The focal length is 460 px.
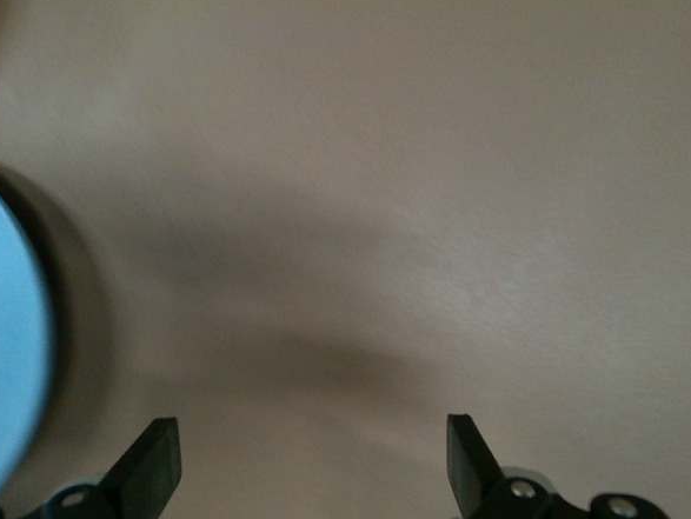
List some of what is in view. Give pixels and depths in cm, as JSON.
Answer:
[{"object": "blue plate", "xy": [0, 350], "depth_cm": 22.1}]

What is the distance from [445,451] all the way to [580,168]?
0.149 meters

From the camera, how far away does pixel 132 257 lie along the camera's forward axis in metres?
0.225

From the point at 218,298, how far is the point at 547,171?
17.0cm

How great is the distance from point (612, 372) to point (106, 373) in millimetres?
244

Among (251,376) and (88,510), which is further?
(251,376)

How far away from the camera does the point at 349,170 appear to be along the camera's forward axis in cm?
22.0

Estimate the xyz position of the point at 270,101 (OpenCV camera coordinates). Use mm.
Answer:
(-37, -78, 223)

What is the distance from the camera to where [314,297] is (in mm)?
220

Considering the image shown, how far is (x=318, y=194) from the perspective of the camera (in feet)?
0.725

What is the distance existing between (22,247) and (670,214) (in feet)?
0.994

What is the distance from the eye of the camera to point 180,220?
0.735 feet

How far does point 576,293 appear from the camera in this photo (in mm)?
214

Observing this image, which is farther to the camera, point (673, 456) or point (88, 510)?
point (673, 456)

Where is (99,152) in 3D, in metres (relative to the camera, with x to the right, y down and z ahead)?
(-0.124, -0.054, 0.227)

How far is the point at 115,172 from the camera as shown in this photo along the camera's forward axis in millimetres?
226

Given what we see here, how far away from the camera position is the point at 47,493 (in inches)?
8.81
